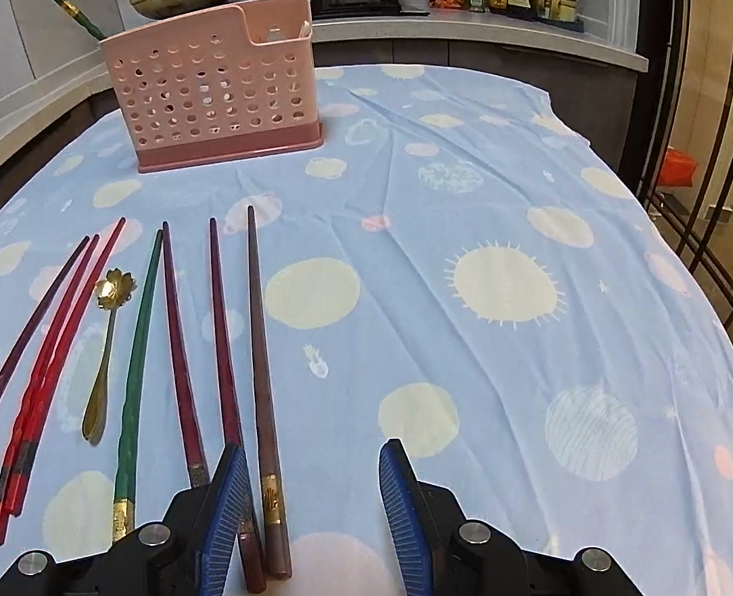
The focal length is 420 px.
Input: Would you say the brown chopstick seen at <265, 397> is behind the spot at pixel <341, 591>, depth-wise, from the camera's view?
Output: yep
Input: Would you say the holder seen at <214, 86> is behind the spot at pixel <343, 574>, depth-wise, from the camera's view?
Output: yep
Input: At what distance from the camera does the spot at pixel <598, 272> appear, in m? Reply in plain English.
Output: Seen from the camera, the spot at pixel <598, 272> lies at a depth of 0.238 metres.
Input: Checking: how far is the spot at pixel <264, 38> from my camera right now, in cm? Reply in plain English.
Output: The distance from the camera to the spot at pixel <264, 38> is 33.6 centimetres.
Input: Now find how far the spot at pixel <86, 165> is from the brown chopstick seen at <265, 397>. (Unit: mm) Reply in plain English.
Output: In the real scene, the brown chopstick seen at <265, 397> and the spot at pixel <86, 165> are separated by 417 millimetres, point to point.
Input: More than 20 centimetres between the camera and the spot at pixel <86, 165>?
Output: yep
